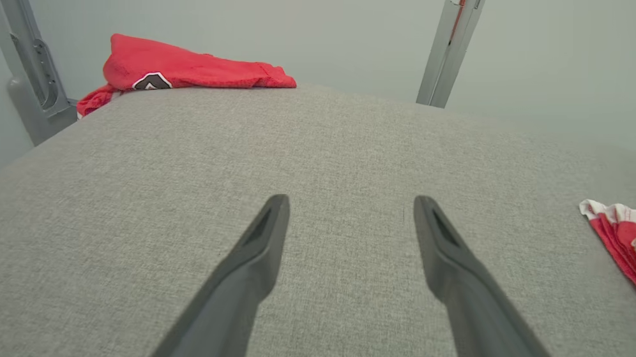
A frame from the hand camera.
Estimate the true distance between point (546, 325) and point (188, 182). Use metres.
0.264 m

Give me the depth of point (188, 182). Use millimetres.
248 mm

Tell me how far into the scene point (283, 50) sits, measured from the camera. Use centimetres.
73.6 cm

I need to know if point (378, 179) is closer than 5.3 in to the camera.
no

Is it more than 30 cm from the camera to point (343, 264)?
no

